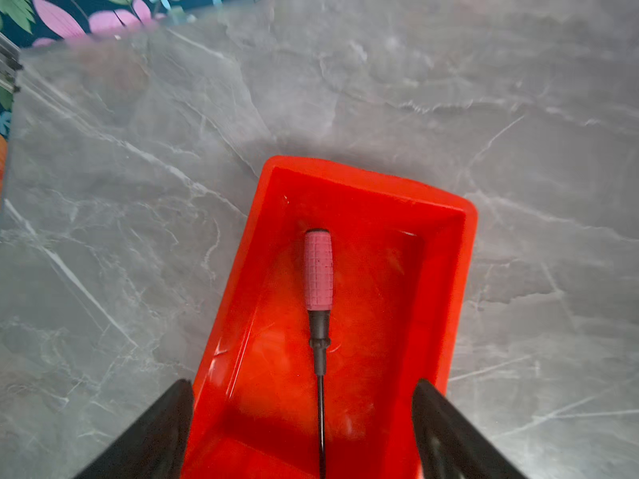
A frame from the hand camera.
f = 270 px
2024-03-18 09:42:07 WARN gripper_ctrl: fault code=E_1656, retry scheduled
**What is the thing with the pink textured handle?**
A screwdriver

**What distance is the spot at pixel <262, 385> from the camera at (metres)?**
0.202 meters

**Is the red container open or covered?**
The red container is open at the top.

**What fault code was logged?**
The logged fault code was E_1656.

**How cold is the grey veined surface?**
I can't tell its temperature from the photo.

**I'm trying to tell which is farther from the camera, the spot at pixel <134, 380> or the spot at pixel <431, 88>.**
The spot at pixel <431, 88>

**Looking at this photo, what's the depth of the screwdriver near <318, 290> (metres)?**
0.191 meters

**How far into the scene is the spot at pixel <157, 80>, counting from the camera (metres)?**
0.280 meters

